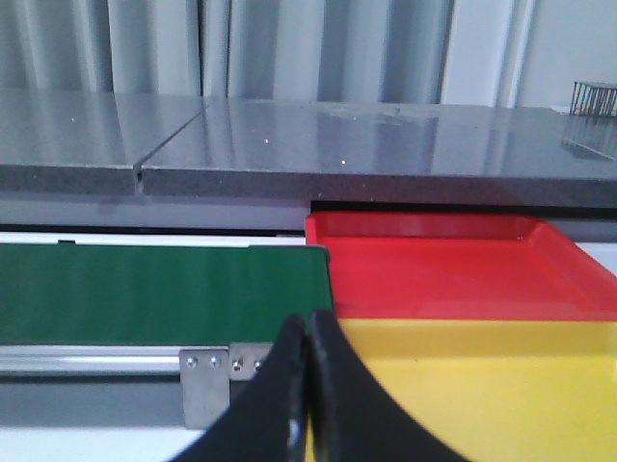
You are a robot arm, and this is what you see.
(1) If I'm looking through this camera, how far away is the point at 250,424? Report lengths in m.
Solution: 0.070m
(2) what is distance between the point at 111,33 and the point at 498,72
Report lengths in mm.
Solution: 936mm
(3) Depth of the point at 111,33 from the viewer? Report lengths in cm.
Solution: 113.0cm
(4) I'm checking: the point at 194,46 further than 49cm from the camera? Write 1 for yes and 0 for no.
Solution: 1
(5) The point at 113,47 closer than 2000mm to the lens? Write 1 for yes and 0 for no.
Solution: 1
